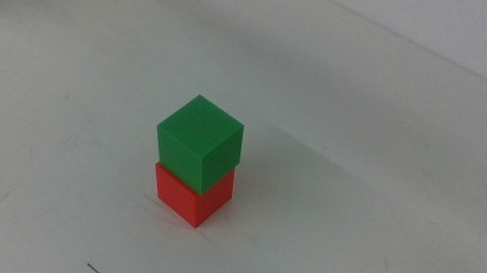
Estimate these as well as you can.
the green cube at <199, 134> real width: 0.07 m.
